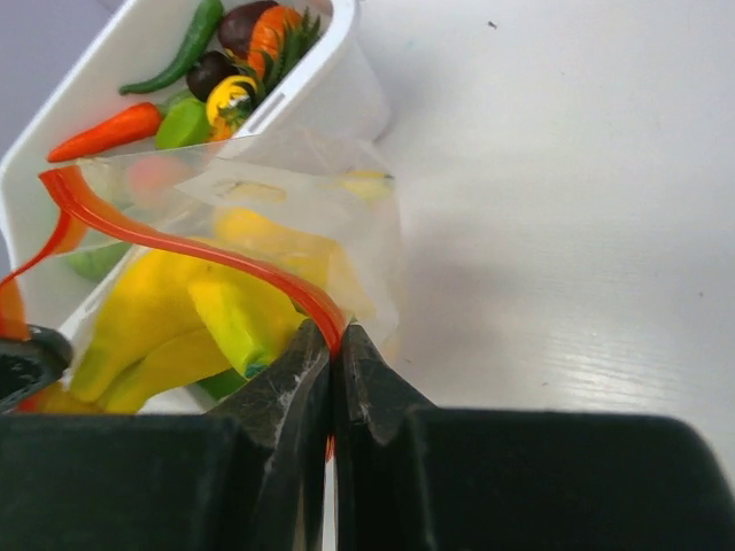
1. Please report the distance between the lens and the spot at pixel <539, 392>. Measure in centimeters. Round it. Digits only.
37
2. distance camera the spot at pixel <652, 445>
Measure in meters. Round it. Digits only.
0.03
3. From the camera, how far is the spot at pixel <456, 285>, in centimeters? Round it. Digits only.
42
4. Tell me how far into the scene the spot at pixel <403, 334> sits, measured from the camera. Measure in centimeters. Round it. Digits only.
43
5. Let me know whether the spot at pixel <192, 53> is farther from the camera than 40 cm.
Yes.
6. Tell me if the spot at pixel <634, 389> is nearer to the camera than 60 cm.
Yes.
